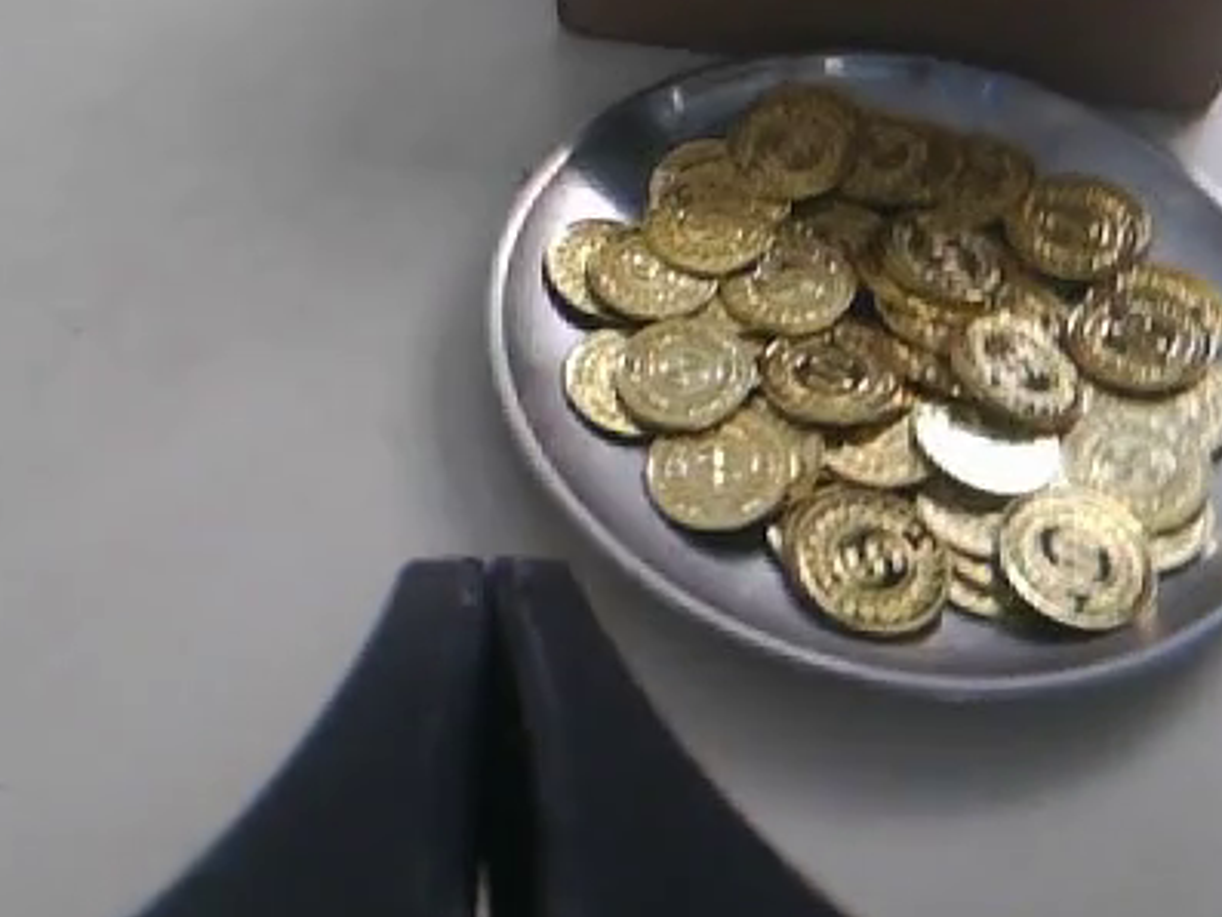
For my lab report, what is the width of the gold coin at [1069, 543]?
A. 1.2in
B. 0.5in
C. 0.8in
A. 1.2in
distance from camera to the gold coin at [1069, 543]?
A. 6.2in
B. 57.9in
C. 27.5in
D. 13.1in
D. 13.1in
